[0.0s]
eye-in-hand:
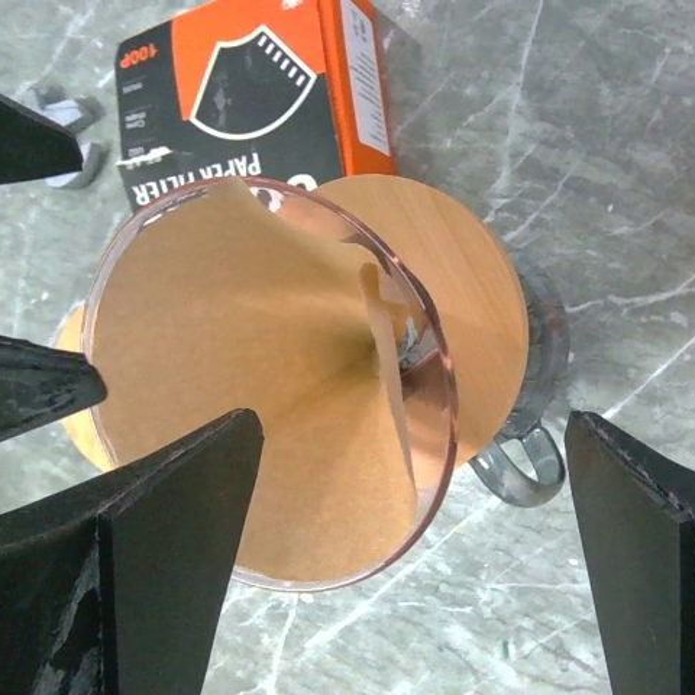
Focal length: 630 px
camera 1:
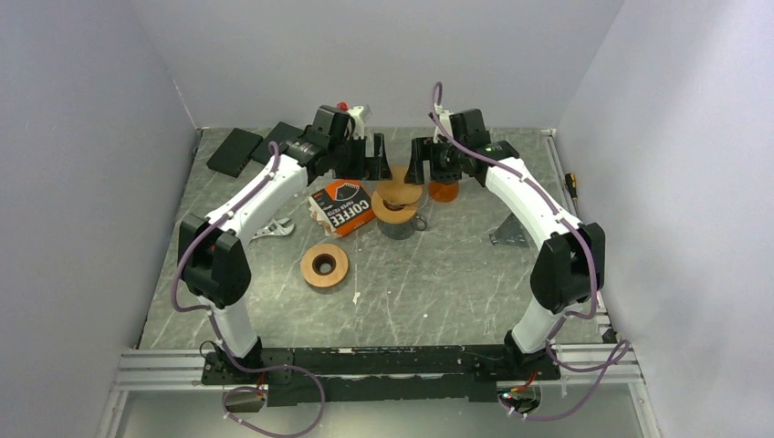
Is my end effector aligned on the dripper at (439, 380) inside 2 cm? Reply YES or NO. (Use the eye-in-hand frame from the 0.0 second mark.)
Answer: YES
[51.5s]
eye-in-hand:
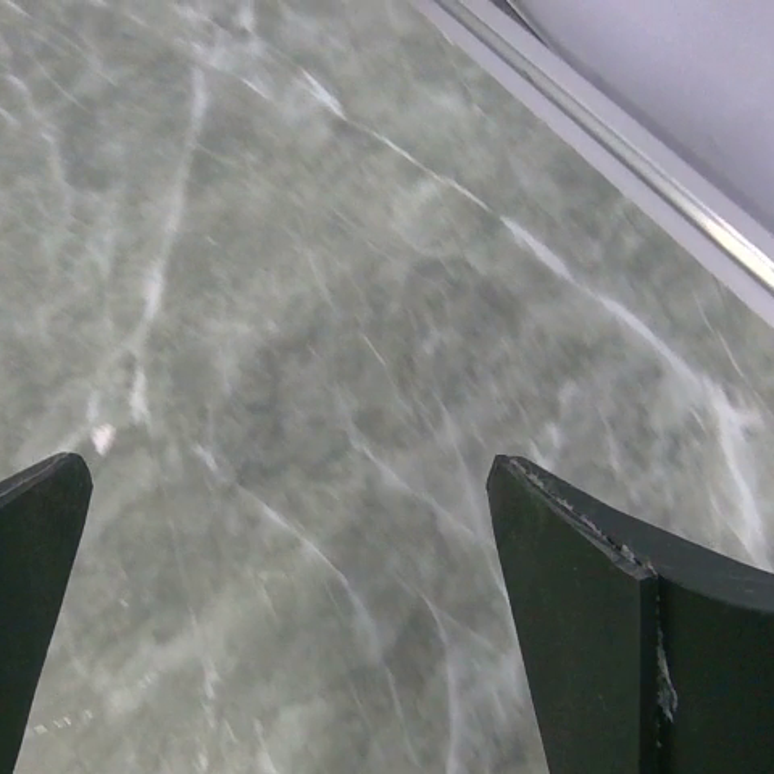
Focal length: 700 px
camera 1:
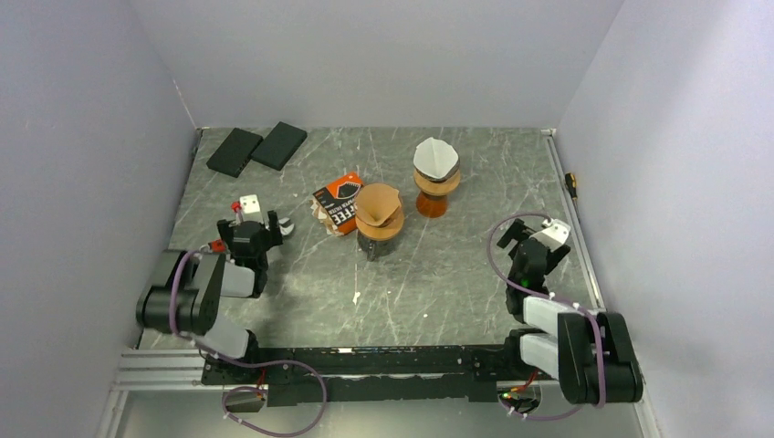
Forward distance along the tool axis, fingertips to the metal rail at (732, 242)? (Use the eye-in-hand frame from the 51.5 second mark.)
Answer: 10.8 cm along the approach axis.
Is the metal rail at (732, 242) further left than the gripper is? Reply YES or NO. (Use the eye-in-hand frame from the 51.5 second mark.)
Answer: NO
